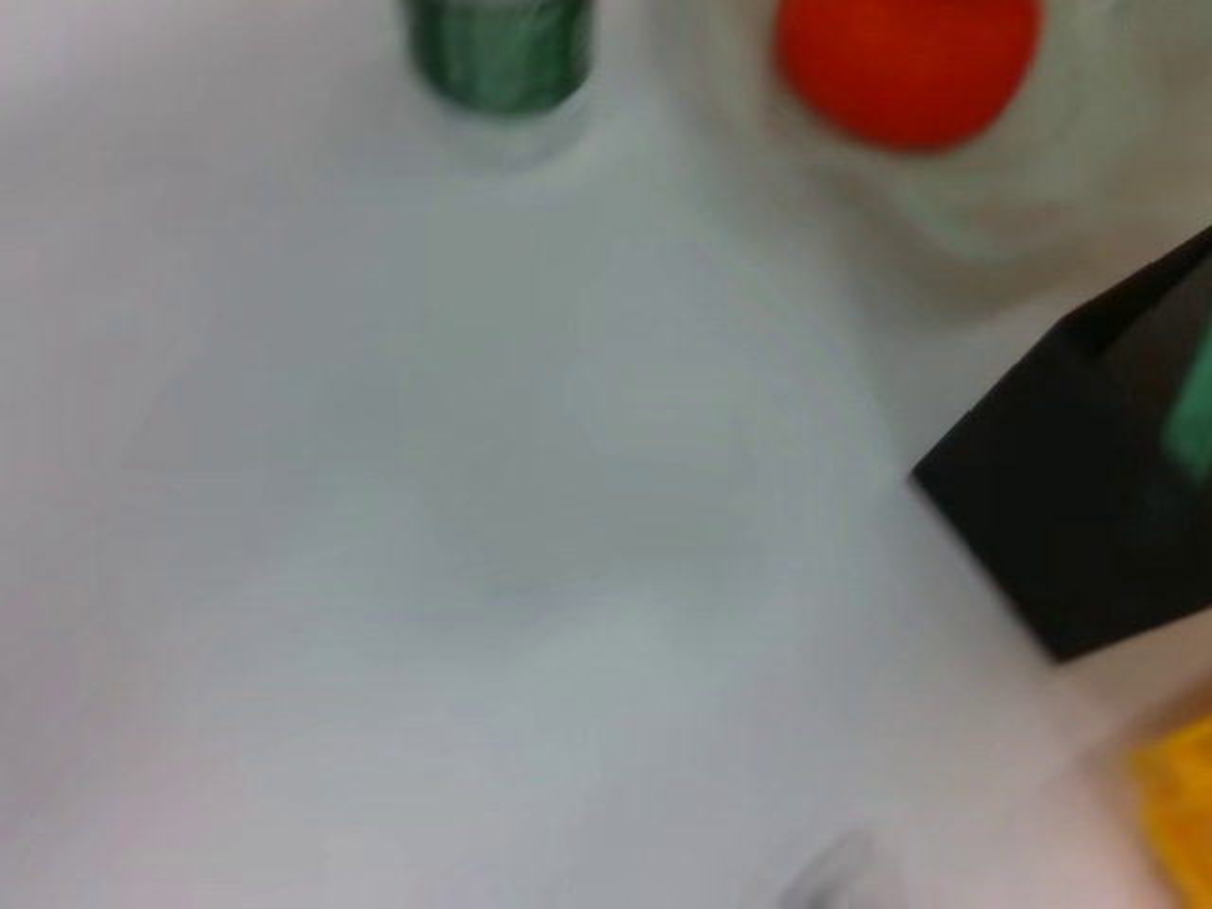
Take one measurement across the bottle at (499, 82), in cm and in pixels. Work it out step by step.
Physical size ≈ 4.8 cm
Edges: (425, 82), (584, 82)
Size in the image = 584 − 425 = 159 px
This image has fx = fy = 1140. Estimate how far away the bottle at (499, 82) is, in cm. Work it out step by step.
Distance from the camera = focal length × physical size ÷ size in the image = 1140 × 4.8 ÷ 159 = 34.4 cm
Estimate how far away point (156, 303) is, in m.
0.353
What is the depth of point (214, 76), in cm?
38.3
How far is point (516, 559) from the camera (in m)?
0.334
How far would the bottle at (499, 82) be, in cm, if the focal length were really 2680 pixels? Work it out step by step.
Distance from the camera = focal length × physical size ÷ size in the image = 2680 × 4.8 ÷ 159 = 80.9 cm
